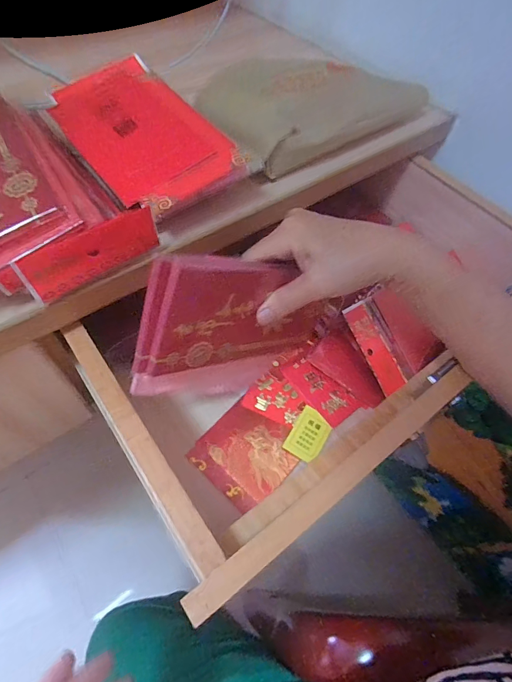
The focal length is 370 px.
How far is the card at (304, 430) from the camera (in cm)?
38.5
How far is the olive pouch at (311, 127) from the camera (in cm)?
40.4
